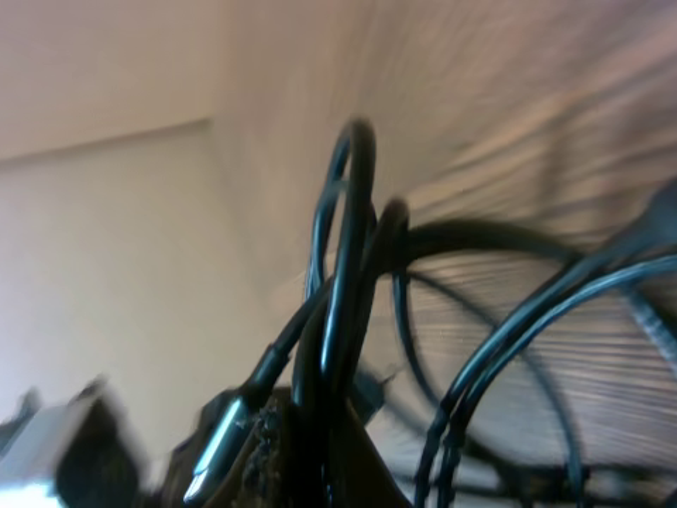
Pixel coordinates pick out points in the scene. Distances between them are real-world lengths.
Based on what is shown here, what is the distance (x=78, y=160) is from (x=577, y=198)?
39.13 inches

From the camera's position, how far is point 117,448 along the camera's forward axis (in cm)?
16.5

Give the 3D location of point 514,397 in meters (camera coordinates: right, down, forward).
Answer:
(0.091, 0.074, 0.241)

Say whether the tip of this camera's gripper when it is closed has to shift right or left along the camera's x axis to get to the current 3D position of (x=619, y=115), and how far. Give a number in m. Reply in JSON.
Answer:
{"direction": "right", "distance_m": 0.088}

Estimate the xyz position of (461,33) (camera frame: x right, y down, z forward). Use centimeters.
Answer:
(5.1, -9.2, 19.0)

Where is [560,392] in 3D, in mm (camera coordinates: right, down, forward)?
(98, 62, 206)

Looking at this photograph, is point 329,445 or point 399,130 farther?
point 399,130

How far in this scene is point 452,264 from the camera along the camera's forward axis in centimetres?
25.5

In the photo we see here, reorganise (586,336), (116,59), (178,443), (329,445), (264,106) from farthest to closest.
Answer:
(178,443)
(116,59)
(264,106)
(586,336)
(329,445)

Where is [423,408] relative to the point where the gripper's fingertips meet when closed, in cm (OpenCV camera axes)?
(6.9, 8.5, 26.2)

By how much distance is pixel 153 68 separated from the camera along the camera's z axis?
703 mm

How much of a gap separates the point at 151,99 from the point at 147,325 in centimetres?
43.5

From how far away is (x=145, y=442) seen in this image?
87.4 cm

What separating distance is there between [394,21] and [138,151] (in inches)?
33.72

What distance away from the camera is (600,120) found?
0.480 ft

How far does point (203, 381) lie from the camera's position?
91.6 centimetres

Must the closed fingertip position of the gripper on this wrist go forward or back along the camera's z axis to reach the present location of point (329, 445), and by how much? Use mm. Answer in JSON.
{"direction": "back", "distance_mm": 22}

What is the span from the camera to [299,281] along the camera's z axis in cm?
62.8

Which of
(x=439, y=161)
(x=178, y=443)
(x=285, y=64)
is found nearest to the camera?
(x=439, y=161)

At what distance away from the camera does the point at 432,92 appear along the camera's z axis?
0.221 m

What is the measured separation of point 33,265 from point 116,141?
0.299 m

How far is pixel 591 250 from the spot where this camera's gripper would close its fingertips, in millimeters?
122

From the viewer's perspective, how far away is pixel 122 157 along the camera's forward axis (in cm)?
94.2

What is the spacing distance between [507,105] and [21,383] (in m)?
0.985

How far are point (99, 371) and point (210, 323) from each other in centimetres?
22.9

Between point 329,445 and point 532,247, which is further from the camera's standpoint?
point 532,247

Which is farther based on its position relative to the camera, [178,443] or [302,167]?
[178,443]
